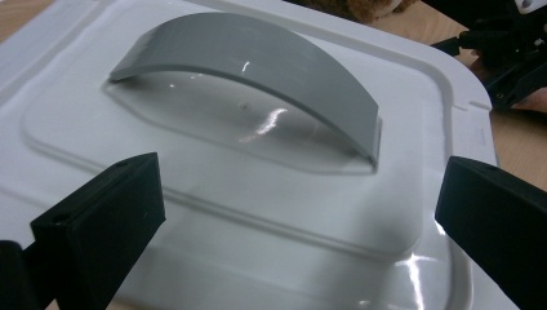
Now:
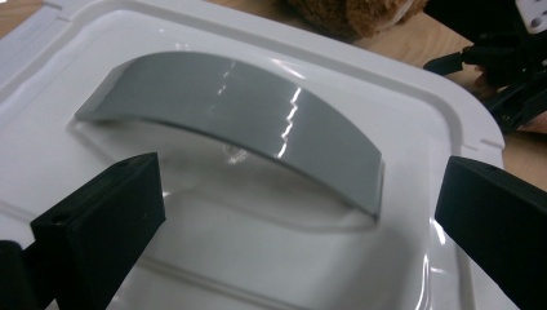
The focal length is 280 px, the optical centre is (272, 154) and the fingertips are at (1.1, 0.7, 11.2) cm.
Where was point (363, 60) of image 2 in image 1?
[363, 33]
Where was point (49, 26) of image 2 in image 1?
[78, 5]
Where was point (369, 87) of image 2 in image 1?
[368, 59]
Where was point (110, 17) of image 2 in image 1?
out of view
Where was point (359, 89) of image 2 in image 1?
[358, 62]
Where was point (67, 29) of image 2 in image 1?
[94, 7]
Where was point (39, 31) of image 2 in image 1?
[70, 10]
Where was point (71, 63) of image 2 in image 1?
[98, 39]
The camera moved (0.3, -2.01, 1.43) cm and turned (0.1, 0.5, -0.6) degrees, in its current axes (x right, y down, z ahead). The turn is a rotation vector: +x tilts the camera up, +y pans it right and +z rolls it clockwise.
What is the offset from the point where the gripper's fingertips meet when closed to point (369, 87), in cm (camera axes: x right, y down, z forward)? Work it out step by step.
Same point in image 1: (368, 59)
Lens distortion: small
Corrected for the turn = (368, 59) rotated by (-0.1, -0.5, 0.6) degrees = (366, 61)
Parallax in y = 61 − 87 = -26 px
Pixels from centre = 61 − 154 = -93 px
Depth = (focal length × move down − pixels from centre × move ahead) ÷ parallax = (280 × (-2.01) − (-93) × 1.43) ÷ (-26) = (-562.8 − (-132.99)) ÷ (-26) = -429.81 ÷ (-26) = 16.5 cm
Right of the camera = (x − centre x) × depth ÷ focal length = (369 − 272) × 16.5 ÷ 280 = 5.7 cm
Down from the camera = (y − centre y) × depth ÷ focal length = (87 − 154) × 16.5 ÷ 280 = -3.9 cm
From the fingertips = (right, down, depth) − fingertips = (5.7, -3.9, 16.5) − (1.1, 0.7, 11.2) = (4.6, -4.6, 5.3) cm
If I closed now, would that point be between the fingertips? no
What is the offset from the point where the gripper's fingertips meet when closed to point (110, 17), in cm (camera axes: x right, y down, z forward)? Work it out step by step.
Same point in image 1: out of view, so can't triangulate
Depth by eye ≈ 17.5 cm
Right of the camera ≈ -10.2 cm
Down from the camera ≈ -8.7 cm
From the fingertips = (right, down, depth) − fingertips = (-10.2, -8.7, 17.5) − (1.1, 0.7, 11.2) = (-11.3, -9.4, 6.3) cm
If I closed now, would that point be between the fingertips? no
